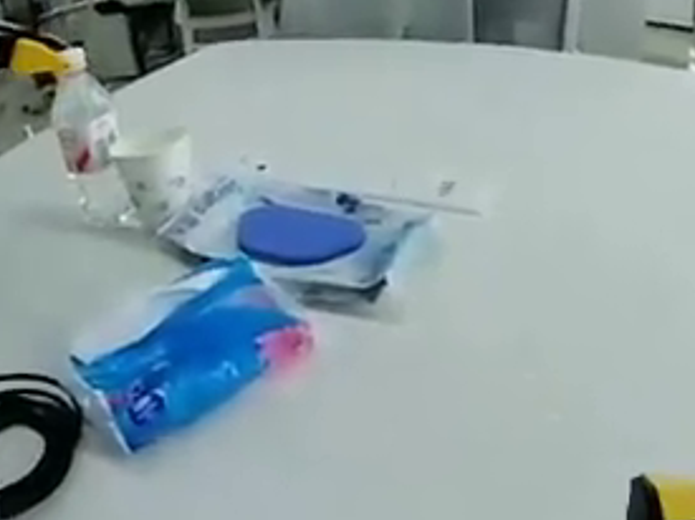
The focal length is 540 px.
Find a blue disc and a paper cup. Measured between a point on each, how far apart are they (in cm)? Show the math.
Blue disc: pixel (281, 236), depth ≈ 43.7 cm
Paper cup: pixel (157, 162), depth ≈ 45.9 cm
Gap in the image plane ≈ 12.9 cm
Depth gap = 45.9 − 43.7 = 2.2 cm
Total distance = √(gap in the image plane² + depth gap²) = √(12.9² + 2.2²) = 13.1 cm
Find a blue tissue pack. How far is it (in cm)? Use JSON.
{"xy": [185, 349], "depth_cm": 31.8}
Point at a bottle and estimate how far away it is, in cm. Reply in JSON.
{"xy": [84, 117], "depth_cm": 46.0}
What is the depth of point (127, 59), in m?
4.24
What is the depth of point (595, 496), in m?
0.23
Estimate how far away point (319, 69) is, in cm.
91.0
